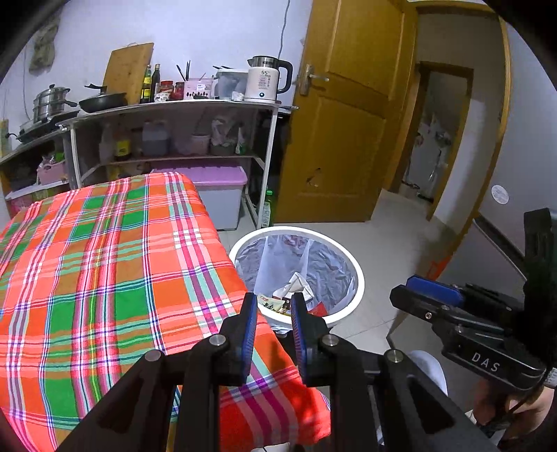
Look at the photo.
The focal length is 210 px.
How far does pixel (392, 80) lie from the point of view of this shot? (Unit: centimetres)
I'd estimate 92.0 cm.
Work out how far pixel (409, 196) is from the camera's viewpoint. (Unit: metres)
Somewhere near 2.628 m.
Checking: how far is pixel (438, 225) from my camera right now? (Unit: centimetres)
The camera is 197.2 cm from pixel (438, 225).
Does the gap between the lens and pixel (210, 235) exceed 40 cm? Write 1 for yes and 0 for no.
0
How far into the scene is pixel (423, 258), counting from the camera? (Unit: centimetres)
It's about 134.4 cm away.
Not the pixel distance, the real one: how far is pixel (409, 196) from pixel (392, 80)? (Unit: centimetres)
I get 212.1 cm.
